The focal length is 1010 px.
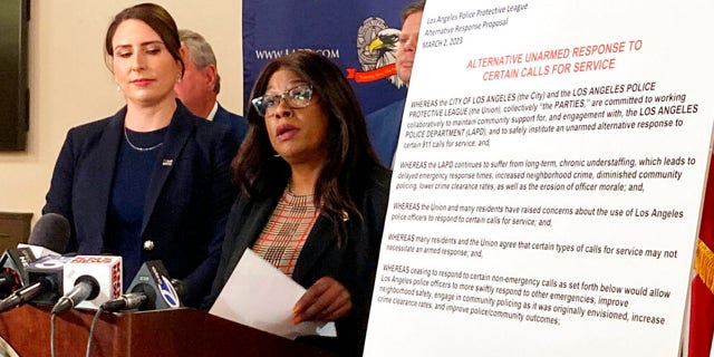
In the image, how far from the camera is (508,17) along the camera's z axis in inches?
68.3

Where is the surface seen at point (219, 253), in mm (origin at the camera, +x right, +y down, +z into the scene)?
(-418, 229, 3064)

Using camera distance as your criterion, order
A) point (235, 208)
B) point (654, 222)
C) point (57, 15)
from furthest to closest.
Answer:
1. point (57, 15)
2. point (235, 208)
3. point (654, 222)

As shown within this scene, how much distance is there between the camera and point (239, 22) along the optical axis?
4777 millimetres

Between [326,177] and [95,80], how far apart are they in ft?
9.12

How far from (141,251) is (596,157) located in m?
1.88

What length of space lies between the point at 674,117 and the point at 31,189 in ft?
14.8

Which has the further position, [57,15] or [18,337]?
[57,15]

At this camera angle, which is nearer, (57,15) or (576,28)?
(576,28)

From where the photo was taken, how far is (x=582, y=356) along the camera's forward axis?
1493mm

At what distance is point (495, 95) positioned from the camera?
1.72m

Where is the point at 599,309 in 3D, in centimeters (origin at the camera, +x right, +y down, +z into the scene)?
(36, 19, 149)

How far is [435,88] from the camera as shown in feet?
6.03

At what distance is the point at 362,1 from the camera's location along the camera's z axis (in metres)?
3.72

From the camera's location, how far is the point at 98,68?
5168 mm

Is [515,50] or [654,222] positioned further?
[515,50]

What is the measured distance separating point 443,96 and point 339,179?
94 centimetres

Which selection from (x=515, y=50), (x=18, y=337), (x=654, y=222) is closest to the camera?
(x=654, y=222)

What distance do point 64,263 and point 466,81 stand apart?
0.89 m

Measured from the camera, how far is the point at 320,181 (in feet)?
8.98

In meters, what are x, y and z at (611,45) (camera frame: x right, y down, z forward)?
(0.39, -0.21, 1.56)

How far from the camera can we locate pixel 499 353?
1604 mm

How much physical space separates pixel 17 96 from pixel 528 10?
4.11 meters
